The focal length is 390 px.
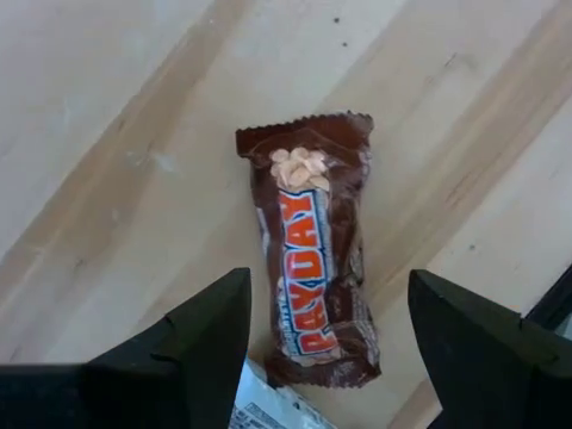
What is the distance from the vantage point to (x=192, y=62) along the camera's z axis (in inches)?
4.75

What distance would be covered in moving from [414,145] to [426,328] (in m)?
0.075

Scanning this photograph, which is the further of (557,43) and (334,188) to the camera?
(557,43)

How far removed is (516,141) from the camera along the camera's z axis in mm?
153

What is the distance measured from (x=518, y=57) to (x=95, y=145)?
0.154 m

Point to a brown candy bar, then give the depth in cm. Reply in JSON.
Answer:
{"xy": [311, 268], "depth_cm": 12.0}

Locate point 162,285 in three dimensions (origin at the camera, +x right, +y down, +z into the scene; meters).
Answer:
(-0.043, 0.025, 0.136)

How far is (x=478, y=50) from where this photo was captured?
5.50 inches

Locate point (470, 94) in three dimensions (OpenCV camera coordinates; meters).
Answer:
(0.069, -0.045, 0.143)

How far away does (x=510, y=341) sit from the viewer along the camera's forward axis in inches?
2.54

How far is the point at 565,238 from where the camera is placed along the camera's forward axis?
6.74 inches

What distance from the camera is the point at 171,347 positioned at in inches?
2.49

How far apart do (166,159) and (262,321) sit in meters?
0.069

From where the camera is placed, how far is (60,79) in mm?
114

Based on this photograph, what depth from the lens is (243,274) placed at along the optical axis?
10.2 cm

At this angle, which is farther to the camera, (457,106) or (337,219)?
(457,106)

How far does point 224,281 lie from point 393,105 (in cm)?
8.8
